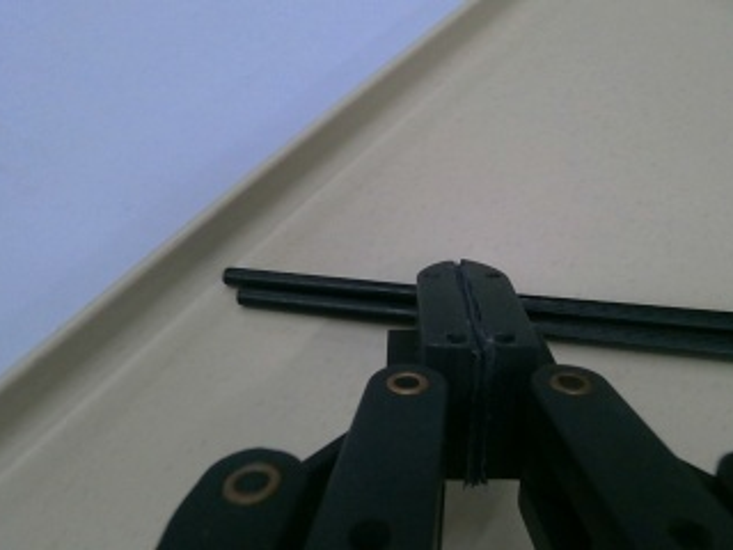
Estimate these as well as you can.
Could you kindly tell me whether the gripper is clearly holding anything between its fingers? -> The gripper's fingers look closed together, with nothing clearly held between them.
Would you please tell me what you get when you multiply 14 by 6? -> Multiplying 14 by 6 gives 84.
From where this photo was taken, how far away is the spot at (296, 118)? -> 5.9 inches
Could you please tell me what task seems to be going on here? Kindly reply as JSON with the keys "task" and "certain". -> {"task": "possibly picking up or placing thin dark rods on a pale surface", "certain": false}
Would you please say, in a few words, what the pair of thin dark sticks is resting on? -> A pale, cream-coloured surface
